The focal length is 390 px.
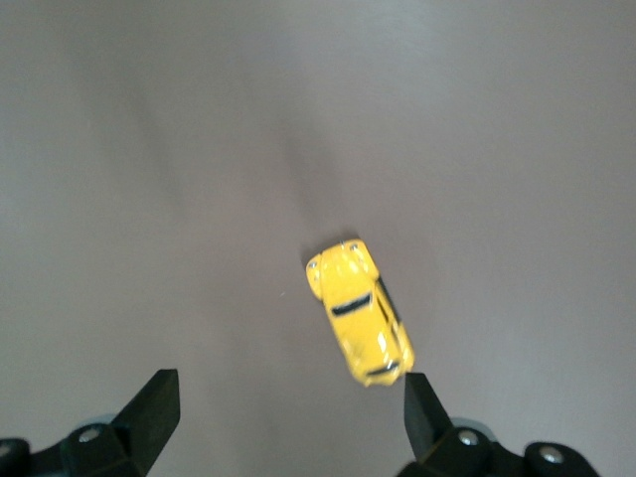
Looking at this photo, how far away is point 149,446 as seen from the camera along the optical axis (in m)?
0.123

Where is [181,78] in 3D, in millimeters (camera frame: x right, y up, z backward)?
(-98, 114, -270)

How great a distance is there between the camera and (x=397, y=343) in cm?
26.3

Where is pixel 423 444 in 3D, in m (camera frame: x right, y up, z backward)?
(0.032, -0.064, -0.119)

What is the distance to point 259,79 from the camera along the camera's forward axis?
0.264 meters

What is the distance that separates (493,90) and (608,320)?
175mm

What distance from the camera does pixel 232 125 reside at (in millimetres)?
271

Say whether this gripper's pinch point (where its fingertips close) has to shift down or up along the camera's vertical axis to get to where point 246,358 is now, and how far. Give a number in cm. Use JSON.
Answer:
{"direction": "down", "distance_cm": 3.1}

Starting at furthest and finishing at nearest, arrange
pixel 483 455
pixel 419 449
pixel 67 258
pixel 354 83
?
pixel 67 258, pixel 354 83, pixel 419 449, pixel 483 455

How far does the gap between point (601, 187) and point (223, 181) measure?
10.09 inches

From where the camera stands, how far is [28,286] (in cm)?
30.8

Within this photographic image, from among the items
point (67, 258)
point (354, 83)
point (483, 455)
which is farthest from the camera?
point (67, 258)

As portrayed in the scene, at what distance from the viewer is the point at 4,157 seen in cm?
29.4

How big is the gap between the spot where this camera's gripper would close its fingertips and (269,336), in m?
0.131

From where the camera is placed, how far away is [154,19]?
266mm

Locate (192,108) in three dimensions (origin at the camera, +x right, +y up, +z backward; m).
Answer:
(-0.091, 0.093, -0.272)

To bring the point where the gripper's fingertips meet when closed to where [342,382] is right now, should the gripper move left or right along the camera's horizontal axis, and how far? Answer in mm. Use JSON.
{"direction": "right", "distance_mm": 27}

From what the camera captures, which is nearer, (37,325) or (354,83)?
(354,83)

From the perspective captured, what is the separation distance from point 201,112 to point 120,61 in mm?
70

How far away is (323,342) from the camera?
11.33 inches

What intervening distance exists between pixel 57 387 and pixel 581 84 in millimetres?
452

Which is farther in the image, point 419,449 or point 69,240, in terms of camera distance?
point 69,240

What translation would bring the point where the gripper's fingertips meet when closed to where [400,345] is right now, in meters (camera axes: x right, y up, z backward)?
(0.066, -0.013, -0.100)

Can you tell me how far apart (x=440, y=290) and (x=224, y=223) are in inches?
6.44

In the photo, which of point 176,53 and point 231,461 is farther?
point 231,461

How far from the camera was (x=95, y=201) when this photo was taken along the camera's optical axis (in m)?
0.291

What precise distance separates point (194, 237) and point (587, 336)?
11.39 inches
